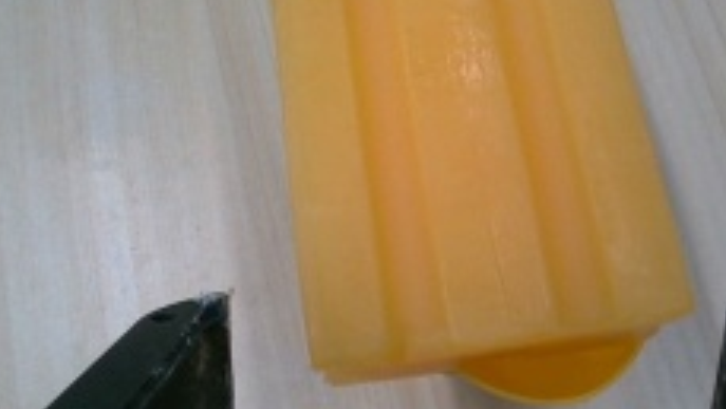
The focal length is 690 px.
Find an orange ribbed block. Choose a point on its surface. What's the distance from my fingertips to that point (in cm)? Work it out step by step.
Where the fingertips would meet: pixel (458, 338), depth ≈ 11.2 cm
Orange ribbed block: pixel (492, 261), depth ≈ 12.7 cm
Ahead = object depth - fingertip depth = 12.7 - 11.2 = 1.5 cm
Right of the fingertips ≈ 0.8 cm
Down from the fingertips ≈ -1.3 cm
Total distance = sqrt(ahead^2 + right^2 + down^2) = sqrt(1.5^2 + 0.8^2 + (-1.3)^2) = 2.1 cm
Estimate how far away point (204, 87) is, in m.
0.236
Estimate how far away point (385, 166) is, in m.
0.132
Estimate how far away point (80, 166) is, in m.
0.231
